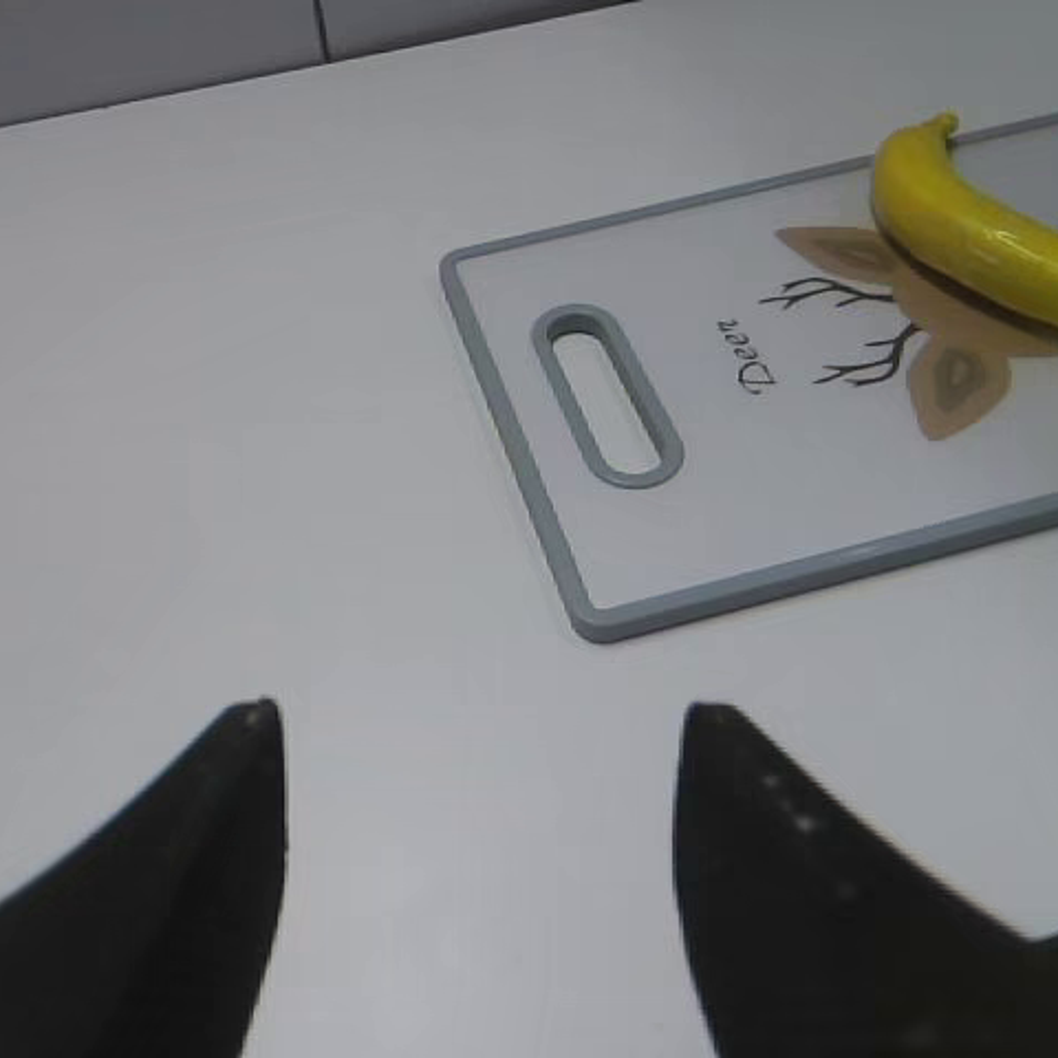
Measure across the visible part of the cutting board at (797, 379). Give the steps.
Actual size ≈ 22.9 cm
Edges: (508, 452), (1026, 323)
Size in the image = sqrt((1026 - 508)^2 + (452 - 323)^2) = 534 px
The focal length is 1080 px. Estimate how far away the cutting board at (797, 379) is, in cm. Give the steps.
Distance = focal length * actual size / size in the image = 1080 * 22.9 / 534 = 46.3 cm
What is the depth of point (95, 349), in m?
0.508
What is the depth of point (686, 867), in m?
0.112
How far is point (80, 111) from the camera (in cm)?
65.0
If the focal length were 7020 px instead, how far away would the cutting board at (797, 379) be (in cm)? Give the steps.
Distance = focal length * actual size / size in the image = 7020 * 22.9 / 534 = 301.0 cm
